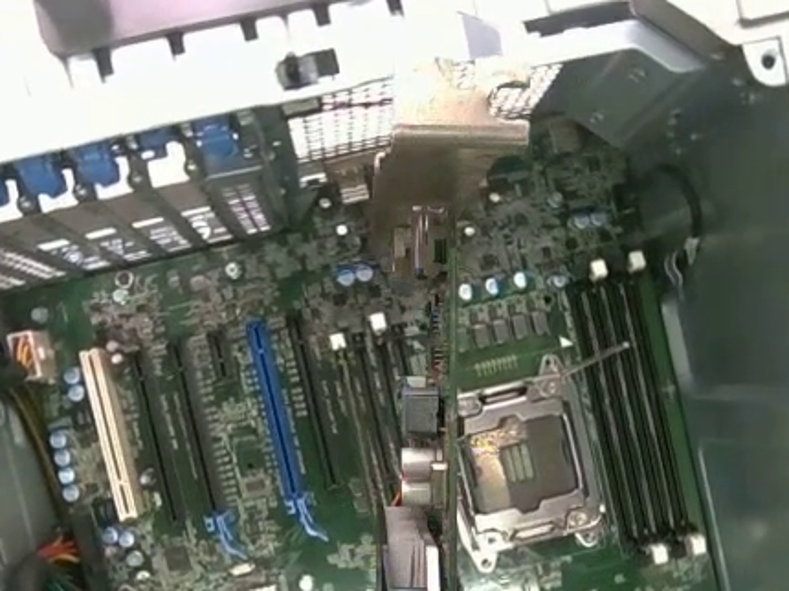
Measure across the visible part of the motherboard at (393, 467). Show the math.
Real size ~ 30.8 cm
Opposite edges: (95, 545), (674, 395)
Apparent size = sqrt((674 - 95)**2 + (545 - 395)**2) = 598 px
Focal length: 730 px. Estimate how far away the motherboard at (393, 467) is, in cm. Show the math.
Depth = focal length * real size / apparent size = 730 * 30.8 / 598 = 37.6 cm
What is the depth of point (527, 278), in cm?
37.3
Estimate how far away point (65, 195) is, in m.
0.257
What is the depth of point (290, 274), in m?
0.369
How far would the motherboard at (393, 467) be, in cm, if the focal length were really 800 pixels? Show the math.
Depth = focal length * real size / apparent size = 800 * 30.8 / 598 = 41.2 cm
